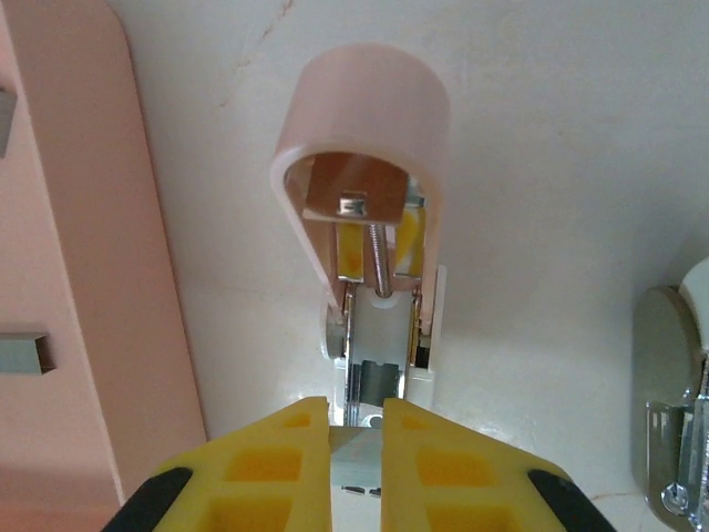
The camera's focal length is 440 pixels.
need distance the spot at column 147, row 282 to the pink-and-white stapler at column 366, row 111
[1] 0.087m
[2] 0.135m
1
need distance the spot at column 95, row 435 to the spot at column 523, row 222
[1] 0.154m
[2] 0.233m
1
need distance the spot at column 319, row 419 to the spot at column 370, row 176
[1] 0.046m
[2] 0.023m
1
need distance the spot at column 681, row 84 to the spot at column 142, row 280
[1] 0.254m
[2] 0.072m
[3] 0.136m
3
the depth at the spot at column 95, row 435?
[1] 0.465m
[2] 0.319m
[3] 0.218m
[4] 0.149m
4
